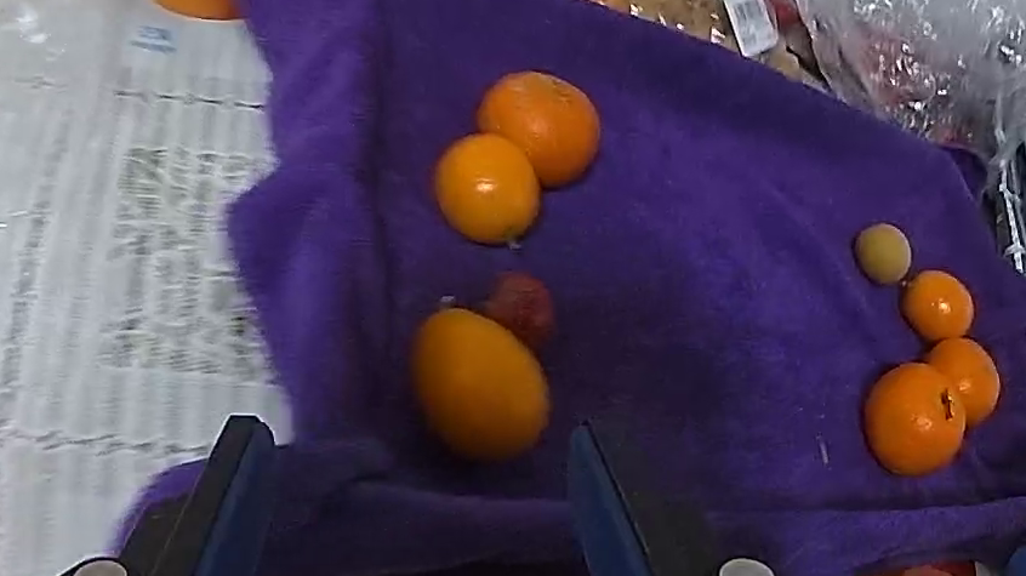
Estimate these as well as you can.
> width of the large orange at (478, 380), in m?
about 0.032 m
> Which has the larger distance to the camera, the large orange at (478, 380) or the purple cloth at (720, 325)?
the purple cloth
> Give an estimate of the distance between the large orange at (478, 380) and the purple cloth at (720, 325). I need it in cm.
about 11.7 cm
